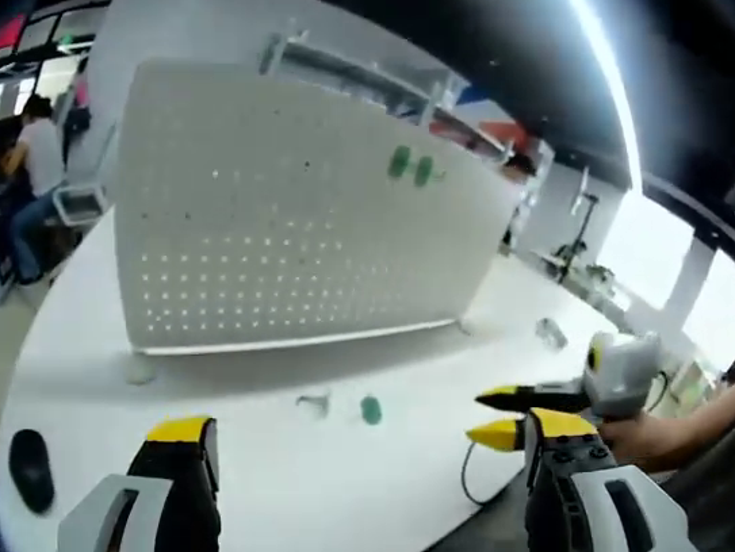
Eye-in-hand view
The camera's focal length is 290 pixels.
From the camera, how far is pixel column 508, row 338 (cm)? Just the number.
=> 71.0
depth from camera for pixel column 209, row 448
Give it in cm. Just the number.
=> 8.1
what depth is pixel column 234, row 99 at
Give it in cm. Just the number.
=> 23.1
How far off is pixel column 368, row 291 from whoever took this picture (cm)? Just the number.
=> 48.0
How far away does pixel column 533, row 72 sit from the point where this was shot (cm)? Just the number.
=> 220.3
